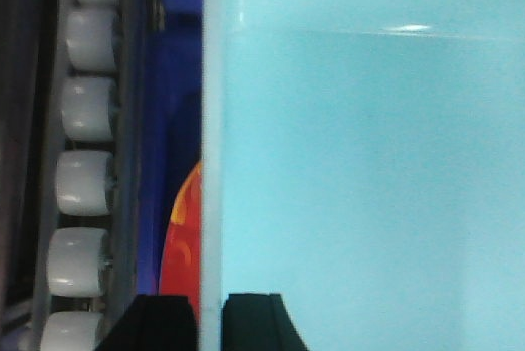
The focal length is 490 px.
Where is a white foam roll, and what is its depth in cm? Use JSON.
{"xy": [83, 172], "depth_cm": 24.1}
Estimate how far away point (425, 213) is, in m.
0.197
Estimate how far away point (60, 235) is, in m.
0.239
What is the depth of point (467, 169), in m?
0.200
